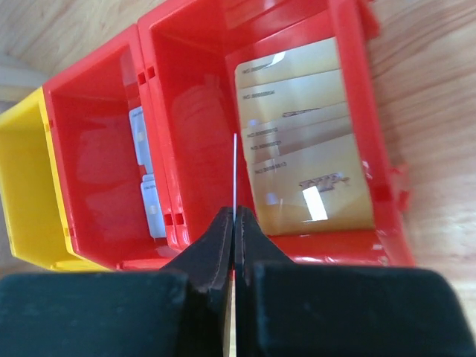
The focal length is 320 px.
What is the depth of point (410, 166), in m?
0.188
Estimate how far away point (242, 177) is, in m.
0.240
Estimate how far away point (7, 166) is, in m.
0.326
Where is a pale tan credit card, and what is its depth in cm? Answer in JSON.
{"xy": [272, 100], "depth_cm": 22.5}
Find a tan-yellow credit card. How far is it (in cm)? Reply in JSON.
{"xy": [309, 186], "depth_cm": 21.4}
